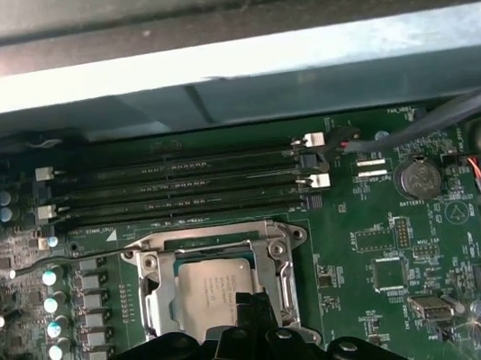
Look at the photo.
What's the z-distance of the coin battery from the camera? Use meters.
about 0.185 metres
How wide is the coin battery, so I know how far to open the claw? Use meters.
about 0.023 metres
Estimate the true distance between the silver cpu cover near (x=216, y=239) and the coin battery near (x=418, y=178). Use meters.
about 0.111 metres
